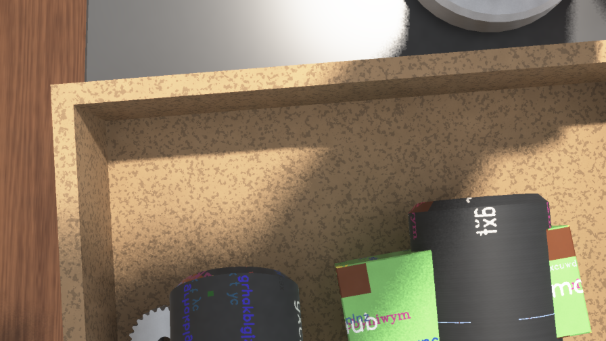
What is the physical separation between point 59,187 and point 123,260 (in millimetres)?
88

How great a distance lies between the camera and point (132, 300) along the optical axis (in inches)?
21.77

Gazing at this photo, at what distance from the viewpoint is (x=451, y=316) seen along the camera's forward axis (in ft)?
1.539

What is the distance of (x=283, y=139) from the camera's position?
55.9 cm

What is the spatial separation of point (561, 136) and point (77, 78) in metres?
0.979

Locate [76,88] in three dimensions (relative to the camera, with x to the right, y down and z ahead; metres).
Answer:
(-0.139, -0.050, 0.492)

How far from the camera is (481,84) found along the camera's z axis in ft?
1.744

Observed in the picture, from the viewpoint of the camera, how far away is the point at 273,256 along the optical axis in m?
0.553

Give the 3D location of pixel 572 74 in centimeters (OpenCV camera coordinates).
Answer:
(17.5, -6.2, 51.9)

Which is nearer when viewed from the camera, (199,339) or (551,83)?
(199,339)

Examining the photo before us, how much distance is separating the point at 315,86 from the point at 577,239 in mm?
213

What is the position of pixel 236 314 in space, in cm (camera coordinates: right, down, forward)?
(-3.8, 8.2, 46.0)

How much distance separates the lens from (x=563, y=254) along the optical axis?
47.7cm

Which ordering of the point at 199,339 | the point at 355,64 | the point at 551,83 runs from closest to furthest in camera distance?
the point at 199,339 < the point at 355,64 < the point at 551,83

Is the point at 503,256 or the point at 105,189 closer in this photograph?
the point at 503,256

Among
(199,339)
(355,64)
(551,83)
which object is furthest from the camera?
(551,83)

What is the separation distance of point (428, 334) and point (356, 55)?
20.3cm

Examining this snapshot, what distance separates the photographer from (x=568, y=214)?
21.62 inches

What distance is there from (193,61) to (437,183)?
0.630 ft

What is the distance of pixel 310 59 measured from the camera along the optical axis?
0.566m

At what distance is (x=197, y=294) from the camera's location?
470 millimetres

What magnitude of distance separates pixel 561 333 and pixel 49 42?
110.0 cm
